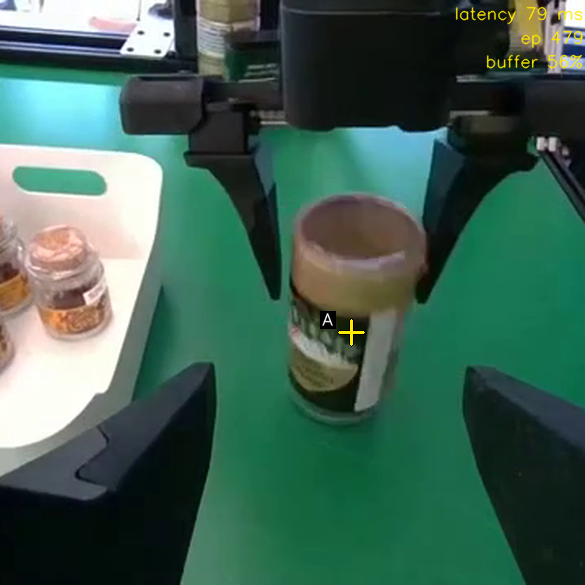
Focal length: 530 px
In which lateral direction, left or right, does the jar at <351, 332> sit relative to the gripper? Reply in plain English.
It's right for the jar at <351, 332>.
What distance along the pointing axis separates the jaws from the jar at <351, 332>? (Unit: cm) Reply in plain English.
Something like 11.4cm.
